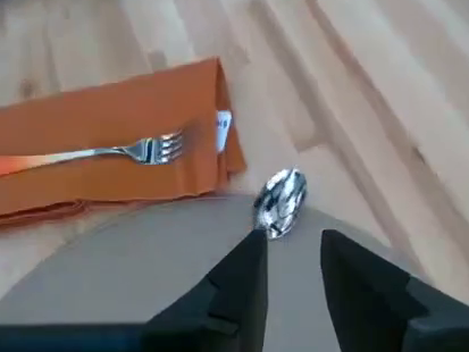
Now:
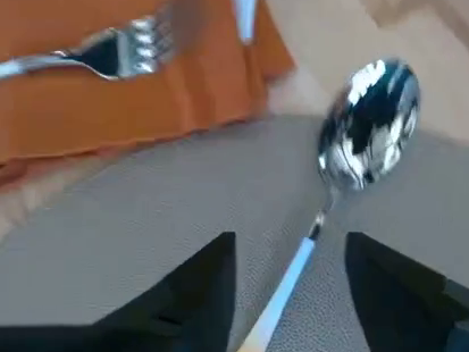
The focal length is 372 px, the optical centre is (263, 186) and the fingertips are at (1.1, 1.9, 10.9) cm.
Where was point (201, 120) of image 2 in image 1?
[189, 190]
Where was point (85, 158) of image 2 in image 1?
[119, 206]
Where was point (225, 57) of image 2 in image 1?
[207, 158]
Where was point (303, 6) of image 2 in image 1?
[258, 137]
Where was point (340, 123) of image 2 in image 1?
[264, 198]
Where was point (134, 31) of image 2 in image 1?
[162, 140]
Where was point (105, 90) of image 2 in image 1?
[139, 169]
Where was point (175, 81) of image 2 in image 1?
[178, 168]
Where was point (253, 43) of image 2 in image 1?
[224, 153]
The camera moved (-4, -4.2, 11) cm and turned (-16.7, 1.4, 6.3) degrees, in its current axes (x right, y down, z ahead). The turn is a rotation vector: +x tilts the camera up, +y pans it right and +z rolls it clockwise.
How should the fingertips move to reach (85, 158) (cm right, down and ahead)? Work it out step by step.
Match in image 1: (119, 206)
Lens distortion: small
With the camera's turn undone = (119, 206) rotated by (16.7, -1.4, -6.3) degrees = (102, 113)
Disparity in y = 113 - 158 = -45 px
Pixels from centre = 113 - 186 = -73 px
Depth = (focal length · move down - pixels from centre · move ahead) / disparity = (372 · (-4.2) - (-73) · 11) / (-45) = (-1562.4 - (-803)) / (-45) = -759.4 / (-45) = 16.9 cm
Right of the camera = (x - centre x) · depth / focal length = (85 - 263) · 16.9 / 372 = -8.1 cm
Down from the camera = (y - centre y) · depth / focal length = (158 - 186) · 16.9 / 372 = -1.3 cm
Offset = (right, down, depth) - fingertips = (-8.1, -1.3, 16.9) - (1.1, 1.9, 10.9) = (-9.2, -3.2, 6.0) cm
Would the fingertips close on that exact spot? no
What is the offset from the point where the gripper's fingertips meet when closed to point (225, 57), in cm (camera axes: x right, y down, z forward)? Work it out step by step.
Match in image 1: (207, 158)
Lens distortion: small
With the camera's turn undone = (207, 158) rotated by (16.7, -1.4, -6.3) degrees = (184, 51)
Disparity in x = 184 - 225 = -41 px
Pixels from centre = 184 - 263 = -79 px
Depth = (focal length · move right - pixels from centre · move ahead) / disparity = (372 · (-4) - (-79) · 11) / (-41) = (-1488 - (-869)) / (-41) = -619 / (-41) = 15.1 cm
Right of the camera = (x - centre x) · depth / focal length = (225 - 263) · 15.1 / 372 = -1.5 cm
Down from the camera = (y - centre y) · depth / focal length = (57 - 186) · 15.1 / 372 = -5.2 cm
Offset = (right, down, depth) - fingertips = (-1.5, -5.2, 15.1) - (1.1, 1.9, 10.9) = (-2.6, -7.1, 4.2) cm
Would the fingertips close on that exact spot? no
